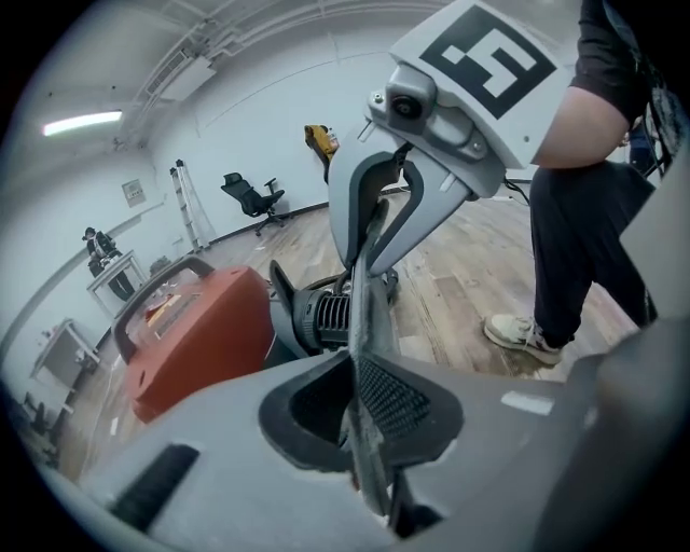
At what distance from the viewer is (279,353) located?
0.14m

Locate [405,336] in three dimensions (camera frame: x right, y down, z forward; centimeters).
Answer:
(18.5, 21.2, 51.3)

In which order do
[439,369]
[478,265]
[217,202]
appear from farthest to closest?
[217,202] > [478,265] > [439,369]

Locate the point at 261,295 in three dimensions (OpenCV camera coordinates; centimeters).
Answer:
(-8.8, 2.2, 14.8)

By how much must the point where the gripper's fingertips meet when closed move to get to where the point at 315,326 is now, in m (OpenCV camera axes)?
(-0.039, -0.008, 0.025)

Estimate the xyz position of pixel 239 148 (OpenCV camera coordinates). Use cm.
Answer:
(-184.9, -210.4, 198.9)

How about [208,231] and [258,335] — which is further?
[208,231]

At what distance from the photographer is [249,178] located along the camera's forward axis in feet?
7.62

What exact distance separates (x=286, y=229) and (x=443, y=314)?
219.7 cm

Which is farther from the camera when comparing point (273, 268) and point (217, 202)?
point (217, 202)

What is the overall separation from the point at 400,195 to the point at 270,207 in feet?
6.82

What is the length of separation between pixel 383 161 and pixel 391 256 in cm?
6.8

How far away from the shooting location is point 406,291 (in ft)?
2.24

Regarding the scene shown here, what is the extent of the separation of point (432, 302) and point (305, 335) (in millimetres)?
594

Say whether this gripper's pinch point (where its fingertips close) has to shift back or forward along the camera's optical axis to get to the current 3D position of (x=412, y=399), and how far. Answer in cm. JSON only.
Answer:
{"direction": "back", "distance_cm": 5.4}

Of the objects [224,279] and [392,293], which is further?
[392,293]

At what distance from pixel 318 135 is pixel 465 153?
242.5cm

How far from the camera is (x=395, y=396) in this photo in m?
0.07

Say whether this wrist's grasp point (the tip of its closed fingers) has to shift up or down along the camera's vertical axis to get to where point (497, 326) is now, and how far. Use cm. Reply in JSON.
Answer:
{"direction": "down", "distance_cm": 11.0}

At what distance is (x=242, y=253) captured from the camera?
72.44 inches

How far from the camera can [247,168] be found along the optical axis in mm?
2216

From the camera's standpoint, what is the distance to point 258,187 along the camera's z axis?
7.939ft

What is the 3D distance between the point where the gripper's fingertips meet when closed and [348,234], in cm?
8.5

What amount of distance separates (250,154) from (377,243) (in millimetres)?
3233

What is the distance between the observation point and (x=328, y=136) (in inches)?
68.10

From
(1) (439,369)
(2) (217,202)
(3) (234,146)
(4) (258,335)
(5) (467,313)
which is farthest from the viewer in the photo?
(2) (217,202)

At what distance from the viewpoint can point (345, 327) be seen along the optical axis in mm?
130
